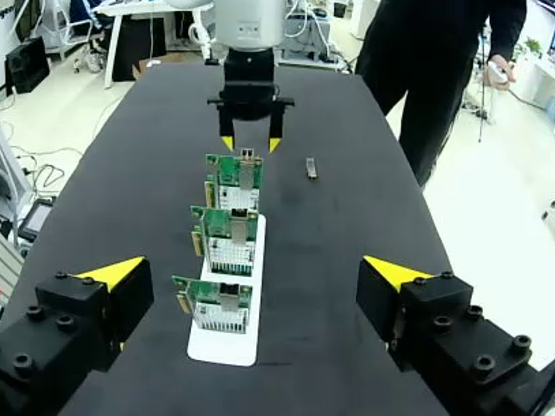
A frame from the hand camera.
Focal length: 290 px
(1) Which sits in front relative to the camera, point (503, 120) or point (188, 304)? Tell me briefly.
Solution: I'd say point (188, 304).
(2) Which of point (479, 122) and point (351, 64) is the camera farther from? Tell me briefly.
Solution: That's point (351, 64).
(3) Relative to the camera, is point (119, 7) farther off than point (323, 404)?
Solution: Yes
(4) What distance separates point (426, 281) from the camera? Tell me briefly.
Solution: I'd say 0.3 feet.
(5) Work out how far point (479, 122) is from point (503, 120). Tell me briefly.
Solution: roughly 1.9 feet
